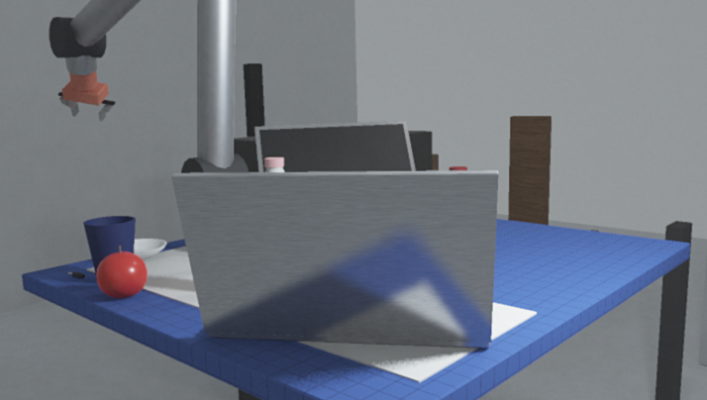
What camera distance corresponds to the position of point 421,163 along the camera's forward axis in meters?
2.358

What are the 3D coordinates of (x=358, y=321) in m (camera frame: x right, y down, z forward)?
(0.006, 0.129, 0.701)

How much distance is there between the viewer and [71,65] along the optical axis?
1375 millimetres

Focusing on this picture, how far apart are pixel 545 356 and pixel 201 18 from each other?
88.40 inches

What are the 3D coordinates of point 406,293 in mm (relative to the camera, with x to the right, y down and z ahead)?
(54, 96, 677)

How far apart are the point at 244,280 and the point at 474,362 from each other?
9.95 inches

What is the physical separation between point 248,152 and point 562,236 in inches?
49.38

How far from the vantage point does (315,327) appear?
713 millimetres

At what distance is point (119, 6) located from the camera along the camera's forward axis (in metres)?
1.227

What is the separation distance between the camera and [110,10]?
1238 millimetres

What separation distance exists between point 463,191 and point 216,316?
1.010 ft

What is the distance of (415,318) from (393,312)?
0.077ft

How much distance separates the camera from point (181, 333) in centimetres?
76.2

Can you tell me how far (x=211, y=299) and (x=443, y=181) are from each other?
0.941ft

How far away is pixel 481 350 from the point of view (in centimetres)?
69.6

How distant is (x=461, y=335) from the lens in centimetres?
69.2

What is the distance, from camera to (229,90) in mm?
1095

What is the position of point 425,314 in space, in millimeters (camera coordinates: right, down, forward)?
(74, 119, 686)

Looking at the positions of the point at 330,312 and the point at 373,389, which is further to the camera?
the point at 330,312
